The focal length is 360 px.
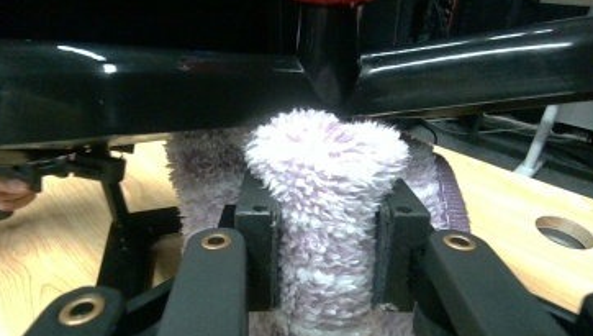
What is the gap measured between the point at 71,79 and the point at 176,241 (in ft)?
0.958

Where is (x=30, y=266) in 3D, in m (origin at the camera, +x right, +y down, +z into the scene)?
(-0.240, 0.089, 0.308)

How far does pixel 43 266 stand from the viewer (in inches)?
12.16

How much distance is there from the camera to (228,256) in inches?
2.59

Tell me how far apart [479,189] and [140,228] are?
378 mm

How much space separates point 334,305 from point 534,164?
5.790 ft

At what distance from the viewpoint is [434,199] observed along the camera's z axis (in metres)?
0.111

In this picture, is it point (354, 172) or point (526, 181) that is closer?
point (354, 172)

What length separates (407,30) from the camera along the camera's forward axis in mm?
1440

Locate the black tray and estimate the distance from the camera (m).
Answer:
(99,81), 0.074 m

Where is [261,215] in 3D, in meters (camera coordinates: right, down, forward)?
(-0.008, 0.010, 0.076)

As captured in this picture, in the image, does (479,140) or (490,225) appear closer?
(490,225)

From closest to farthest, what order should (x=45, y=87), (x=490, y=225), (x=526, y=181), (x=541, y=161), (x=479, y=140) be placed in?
(x=45, y=87)
(x=490, y=225)
(x=526, y=181)
(x=541, y=161)
(x=479, y=140)

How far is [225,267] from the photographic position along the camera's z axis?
2.47 inches

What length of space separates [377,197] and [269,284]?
0.105ft

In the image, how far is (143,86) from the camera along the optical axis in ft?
0.255

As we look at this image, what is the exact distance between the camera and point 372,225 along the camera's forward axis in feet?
0.276

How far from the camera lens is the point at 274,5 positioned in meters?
1.461
